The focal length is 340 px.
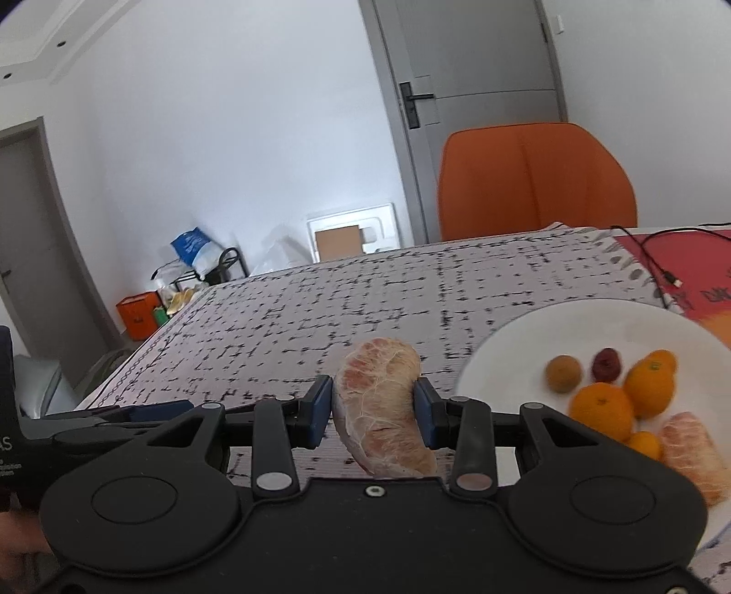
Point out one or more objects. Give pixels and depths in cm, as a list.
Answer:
- patterned tablecloth (320,311): 39.3 cm

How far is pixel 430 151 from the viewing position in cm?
150.4

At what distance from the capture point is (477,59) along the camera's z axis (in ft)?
4.075

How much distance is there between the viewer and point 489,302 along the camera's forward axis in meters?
0.329

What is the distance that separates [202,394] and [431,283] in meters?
0.275

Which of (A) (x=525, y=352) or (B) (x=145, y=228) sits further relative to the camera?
(B) (x=145, y=228)

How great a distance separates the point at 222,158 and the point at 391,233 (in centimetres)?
103.0

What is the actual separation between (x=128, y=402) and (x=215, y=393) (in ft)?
0.439

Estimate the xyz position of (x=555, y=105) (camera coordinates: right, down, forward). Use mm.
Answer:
(870, -958, 1289)

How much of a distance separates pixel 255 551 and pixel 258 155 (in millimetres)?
1871

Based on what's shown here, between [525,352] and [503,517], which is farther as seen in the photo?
[525,352]

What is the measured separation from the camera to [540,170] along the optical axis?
668mm

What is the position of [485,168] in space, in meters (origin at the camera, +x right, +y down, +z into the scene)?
(0.232, -0.283, 0.658)

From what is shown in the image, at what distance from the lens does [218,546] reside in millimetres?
38

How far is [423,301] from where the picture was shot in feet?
1.174

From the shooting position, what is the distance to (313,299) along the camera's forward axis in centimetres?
42.7

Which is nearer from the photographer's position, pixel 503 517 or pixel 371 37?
pixel 503 517

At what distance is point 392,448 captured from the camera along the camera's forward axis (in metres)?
0.109
